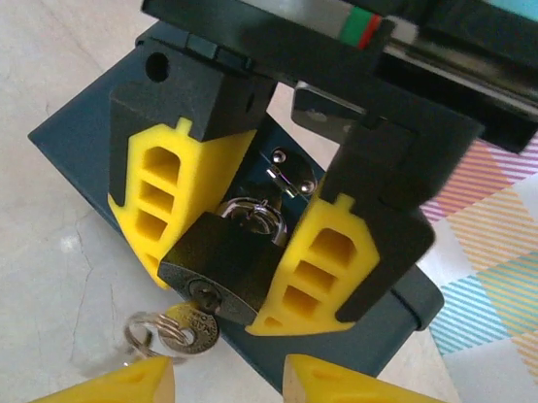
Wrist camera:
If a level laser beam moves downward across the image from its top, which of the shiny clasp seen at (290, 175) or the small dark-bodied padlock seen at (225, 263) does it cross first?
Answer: the shiny clasp
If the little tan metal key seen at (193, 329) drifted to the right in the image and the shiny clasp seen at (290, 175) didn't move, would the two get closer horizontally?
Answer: yes
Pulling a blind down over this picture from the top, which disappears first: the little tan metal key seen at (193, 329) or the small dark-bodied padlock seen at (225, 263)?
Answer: the small dark-bodied padlock
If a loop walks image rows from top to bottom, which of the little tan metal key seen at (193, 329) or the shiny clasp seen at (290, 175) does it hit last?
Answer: the little tan metal key
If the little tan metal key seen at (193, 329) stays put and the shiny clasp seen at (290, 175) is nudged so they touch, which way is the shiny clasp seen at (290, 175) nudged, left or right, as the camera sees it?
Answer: left
